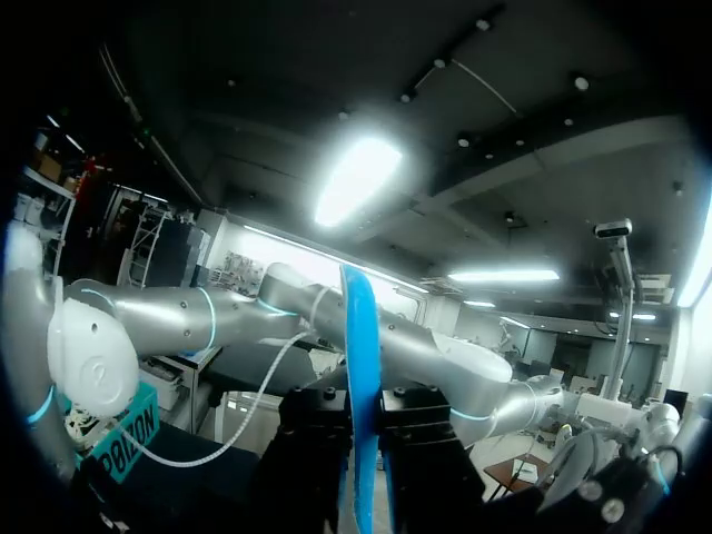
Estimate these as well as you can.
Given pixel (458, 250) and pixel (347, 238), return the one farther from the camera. Pixel (347, 238)
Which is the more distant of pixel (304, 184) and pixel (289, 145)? Pixel (304, 184)
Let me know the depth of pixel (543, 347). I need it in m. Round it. 4.0 metres
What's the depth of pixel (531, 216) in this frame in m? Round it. 1.9 metres
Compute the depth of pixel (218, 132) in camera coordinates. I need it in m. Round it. 1.8 metres
